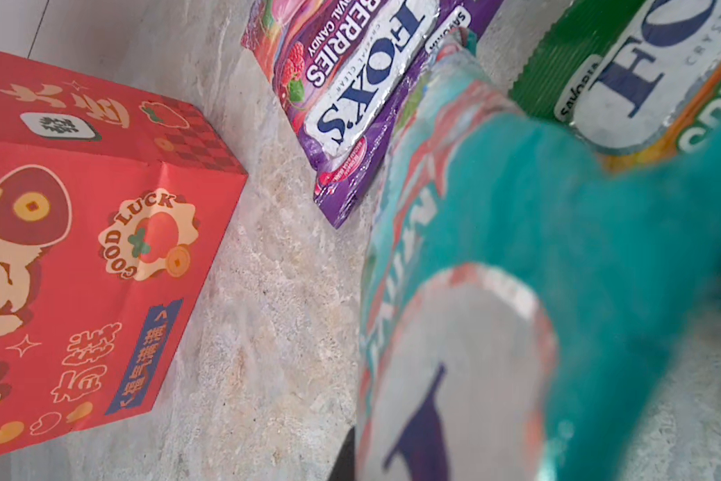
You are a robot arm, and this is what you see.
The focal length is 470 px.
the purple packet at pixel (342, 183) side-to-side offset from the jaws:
Left by 5 centimetres.
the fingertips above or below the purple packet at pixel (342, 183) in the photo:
Below.
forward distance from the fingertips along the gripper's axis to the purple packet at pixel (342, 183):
15 centimetres.
